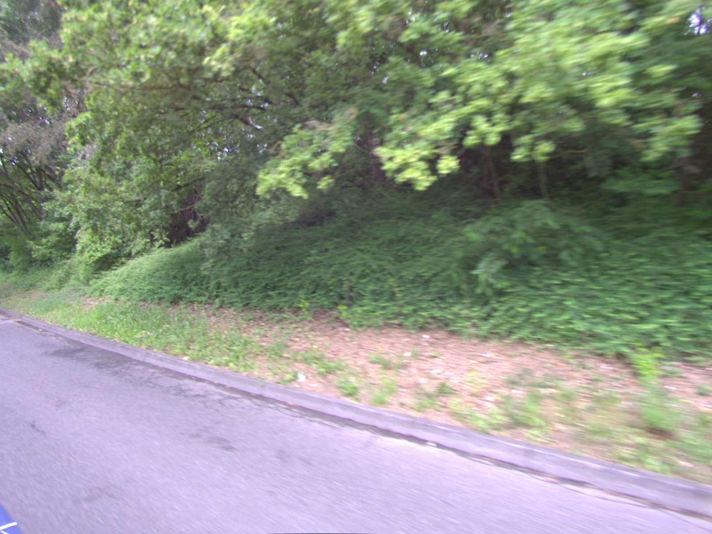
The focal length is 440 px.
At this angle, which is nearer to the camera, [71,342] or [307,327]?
[307,327]

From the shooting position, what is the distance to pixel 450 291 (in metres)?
6.04

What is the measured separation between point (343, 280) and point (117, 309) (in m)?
6.38

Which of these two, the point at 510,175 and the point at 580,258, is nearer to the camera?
the point at 580,258

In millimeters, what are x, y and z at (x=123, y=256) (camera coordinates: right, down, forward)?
(-7133, -305, 13128)

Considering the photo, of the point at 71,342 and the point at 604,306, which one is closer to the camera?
the point at 604,306

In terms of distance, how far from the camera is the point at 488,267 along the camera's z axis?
19.7 feet

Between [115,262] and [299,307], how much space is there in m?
9.20

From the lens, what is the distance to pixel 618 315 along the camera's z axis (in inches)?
188

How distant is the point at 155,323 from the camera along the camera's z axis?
8586mm

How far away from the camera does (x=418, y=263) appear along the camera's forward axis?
6.85 metres

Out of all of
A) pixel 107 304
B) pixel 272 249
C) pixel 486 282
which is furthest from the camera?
pixel 107 304

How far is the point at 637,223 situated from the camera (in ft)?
17.7

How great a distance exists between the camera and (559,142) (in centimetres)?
402

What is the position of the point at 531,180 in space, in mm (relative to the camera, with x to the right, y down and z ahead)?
(2956, -1434, 7780)

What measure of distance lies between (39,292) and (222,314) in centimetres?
1272

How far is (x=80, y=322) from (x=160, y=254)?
10.1 ft

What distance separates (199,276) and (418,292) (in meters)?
5.25

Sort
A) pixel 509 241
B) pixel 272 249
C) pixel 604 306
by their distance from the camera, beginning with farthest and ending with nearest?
pixel 272 249, pixel 509 241, pixel 604 306

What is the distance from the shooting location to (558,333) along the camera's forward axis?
5041mm

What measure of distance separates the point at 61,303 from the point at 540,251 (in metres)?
13.9

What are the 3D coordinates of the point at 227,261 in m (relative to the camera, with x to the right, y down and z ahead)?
(-2.25, -0.09, 7.60)

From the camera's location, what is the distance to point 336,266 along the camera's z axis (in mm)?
7388
